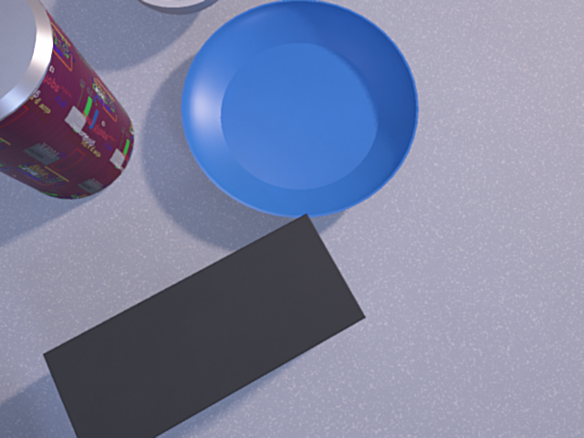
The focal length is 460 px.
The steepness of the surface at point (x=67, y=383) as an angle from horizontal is 0°.
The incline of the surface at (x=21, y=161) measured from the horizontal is 90°.
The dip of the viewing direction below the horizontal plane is 77°.
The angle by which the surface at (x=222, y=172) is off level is 36°.
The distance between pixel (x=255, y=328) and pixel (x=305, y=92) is 16 cm.
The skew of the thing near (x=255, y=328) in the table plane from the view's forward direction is 61°.
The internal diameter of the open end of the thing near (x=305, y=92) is 14 cm.
